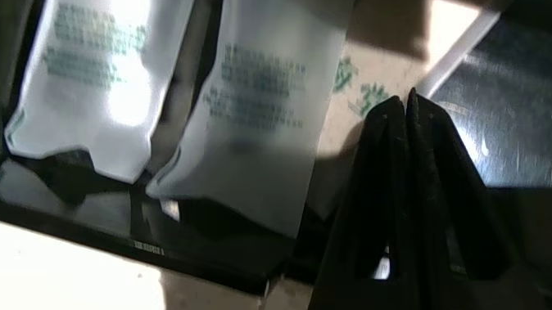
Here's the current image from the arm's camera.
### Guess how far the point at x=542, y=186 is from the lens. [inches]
Approximately 5.7 inches

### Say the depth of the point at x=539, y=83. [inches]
Approximately 5.5 inches

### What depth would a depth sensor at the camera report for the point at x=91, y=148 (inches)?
Approximately 5.4 inches

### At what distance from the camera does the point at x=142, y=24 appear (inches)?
Approximately 5.2 inches

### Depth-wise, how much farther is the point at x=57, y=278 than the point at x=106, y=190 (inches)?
Approximately 1.3 inches

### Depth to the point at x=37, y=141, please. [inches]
Approximately 5.5 inches

